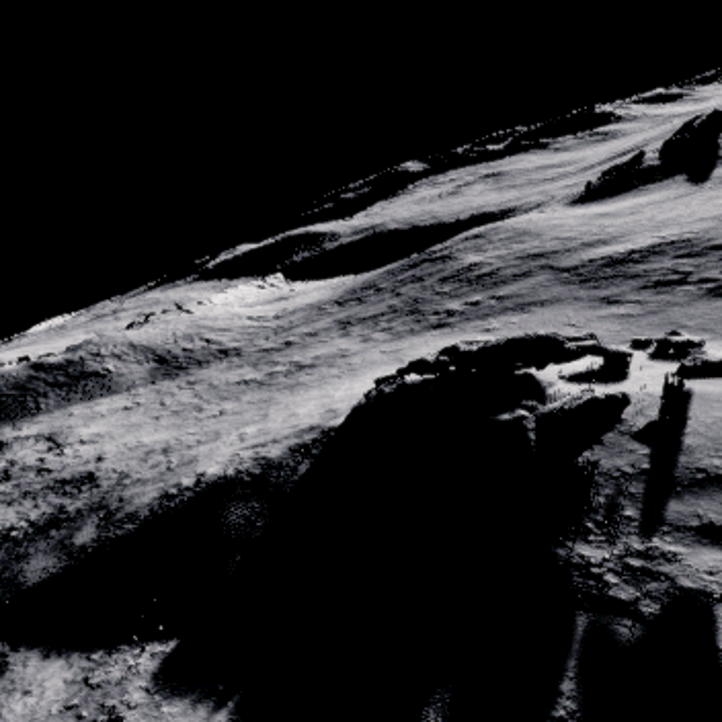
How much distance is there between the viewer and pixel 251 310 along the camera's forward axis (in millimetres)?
45054

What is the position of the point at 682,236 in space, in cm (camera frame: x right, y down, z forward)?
(1094, -421, 2135)

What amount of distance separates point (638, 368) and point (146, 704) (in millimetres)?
9730

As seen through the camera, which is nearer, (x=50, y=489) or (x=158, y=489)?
(x=158, y=489)

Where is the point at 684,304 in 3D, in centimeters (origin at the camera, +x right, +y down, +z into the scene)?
(798, -139, 1544)

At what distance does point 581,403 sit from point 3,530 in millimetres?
15834

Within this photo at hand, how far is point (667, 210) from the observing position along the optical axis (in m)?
27.1

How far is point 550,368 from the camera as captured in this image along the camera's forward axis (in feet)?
43.1

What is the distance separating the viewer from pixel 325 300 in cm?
3854

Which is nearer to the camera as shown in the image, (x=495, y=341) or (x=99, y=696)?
(x=99, y=696)

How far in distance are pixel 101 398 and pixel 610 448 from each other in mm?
27142

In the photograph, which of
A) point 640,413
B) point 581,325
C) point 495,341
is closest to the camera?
point 640,413

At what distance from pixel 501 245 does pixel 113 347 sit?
21.8 m

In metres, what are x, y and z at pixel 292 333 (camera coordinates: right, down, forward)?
(-3.17, -1.32, 32.27)

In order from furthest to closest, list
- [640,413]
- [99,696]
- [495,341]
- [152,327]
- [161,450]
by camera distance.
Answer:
[152,327], [161,450], [495,341], [640,413], [99,696]

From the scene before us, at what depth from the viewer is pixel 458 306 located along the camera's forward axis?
23080 millimetres

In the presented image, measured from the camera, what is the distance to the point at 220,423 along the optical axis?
20174mm

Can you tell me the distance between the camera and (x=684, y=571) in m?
7.08

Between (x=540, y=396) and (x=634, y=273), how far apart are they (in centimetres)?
950

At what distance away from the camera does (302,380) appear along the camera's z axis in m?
21.8

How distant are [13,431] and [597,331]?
2579 cm

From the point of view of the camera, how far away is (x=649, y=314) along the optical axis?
1560cm

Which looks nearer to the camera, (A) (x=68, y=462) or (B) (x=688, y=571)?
(B) (x=688, y=571)
